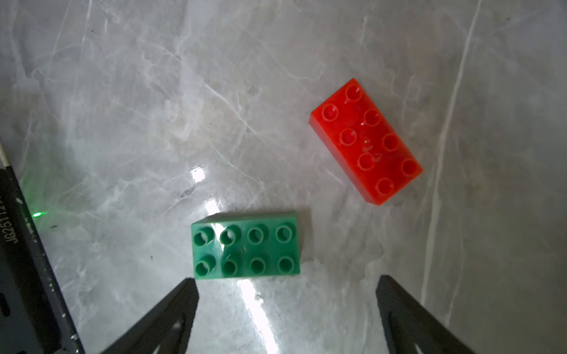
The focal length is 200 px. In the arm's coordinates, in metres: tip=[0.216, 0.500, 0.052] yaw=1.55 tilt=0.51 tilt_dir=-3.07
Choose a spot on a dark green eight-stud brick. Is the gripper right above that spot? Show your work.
Dark green eight-stud brick: pixel (244, 246)
Where the gripper would land: (284, 273)
Gap right in the picture ~ -0.023 m
Gap up in the picture ~ 0.014 m
Picture right, in the arm's axes = (cos(yaw), sin(yaw)) = (cos(1.55), sin(1.55)) = (0.021, 1.000)
Picture up, in the arm's axes = (-sin(yaw), cos(yaw)) = (-1.000, 0.021)
Move = gap right * picture right + gap up * picture up = -0.023 * (0.021, 1.000) + 0.014 * (-1.000, 0.021) = (-0.014, -0.023) m
Target = tip + move = (0.216, 0.500) + (-0.014, -0.023) = (0.202, 0.477) m
Length of the move = sqrt((-0.014)**2 + (-0.023)**2) = 0.027 m
Lined up (within 0.02 m)? 0.027 >= 0.02, so no
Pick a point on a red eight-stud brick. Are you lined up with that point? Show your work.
Red eight-stud brick: pixel (367, 140)
Where the gripper would land: (284, 273)
Gap right in the picture ~ 0.047 m
Gap up in the picture ~ 0.070 m
Picture right, in the arm's axes = (cos(yaw), sin(yaw)) = (cos(1.55), sin(1.55)) = (0.021, 1.000)
Picture up, in the arm's axes = (-sin(yaw), cos(yaw)) = (-1.000, 0.021)
Move = gap right * picture right + gap up * picture up = 0.047 * (0.021, 1.000) + 0.070 * (-1.000, 0.021) = (-0.069, 0.048) m
Target = tip + move = (0.216, 0.500) + (-0.069, 0.048) = (0.147, 0.548) m
Length of the move = sqrt((-0.069)**2 + 0.048**2) = 0.084 m
Lined up (within 0.02 m)? 0.084 >= 0.02, so no
